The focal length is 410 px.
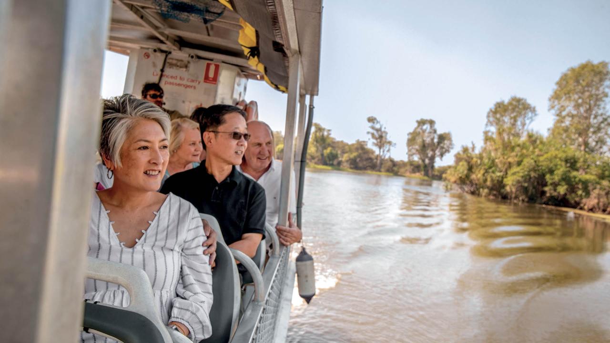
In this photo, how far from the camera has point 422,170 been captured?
7056 cm

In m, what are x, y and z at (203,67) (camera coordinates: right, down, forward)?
(-1.15, -1.17, 4.67)

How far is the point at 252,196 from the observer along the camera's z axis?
95.0 inches

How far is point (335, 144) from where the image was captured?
74250 mm

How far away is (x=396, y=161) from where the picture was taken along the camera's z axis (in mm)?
73938

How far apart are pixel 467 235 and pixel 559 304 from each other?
5864 mm

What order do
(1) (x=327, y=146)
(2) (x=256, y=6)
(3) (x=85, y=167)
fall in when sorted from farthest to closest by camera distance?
(1) (x=327, y=146) > (2) (x=256, y=6) > (3) (x=85, y=167)

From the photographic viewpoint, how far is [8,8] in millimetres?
297

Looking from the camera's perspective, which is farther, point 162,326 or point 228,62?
point 228,62

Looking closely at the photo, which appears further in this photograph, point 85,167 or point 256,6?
point 256,6

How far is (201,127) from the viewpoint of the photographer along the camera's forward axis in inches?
101

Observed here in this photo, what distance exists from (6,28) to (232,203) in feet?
6.85

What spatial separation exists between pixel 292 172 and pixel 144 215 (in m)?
1.59

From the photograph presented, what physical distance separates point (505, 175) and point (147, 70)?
27198mm

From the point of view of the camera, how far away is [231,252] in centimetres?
191

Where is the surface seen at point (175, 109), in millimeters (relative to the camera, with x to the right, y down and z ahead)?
(-1470, -704, 4691)

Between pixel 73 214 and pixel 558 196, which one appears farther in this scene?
pixel 558 196

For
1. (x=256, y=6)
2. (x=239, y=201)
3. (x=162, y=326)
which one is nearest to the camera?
(x=162, y=326)

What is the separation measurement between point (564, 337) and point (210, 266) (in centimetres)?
504

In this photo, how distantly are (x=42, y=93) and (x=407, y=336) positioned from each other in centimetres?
496

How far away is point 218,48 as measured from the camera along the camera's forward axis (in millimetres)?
4629

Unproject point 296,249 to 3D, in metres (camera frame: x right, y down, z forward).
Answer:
(-0.18, 1.72, 9.11)

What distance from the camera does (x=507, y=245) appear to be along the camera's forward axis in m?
10.6
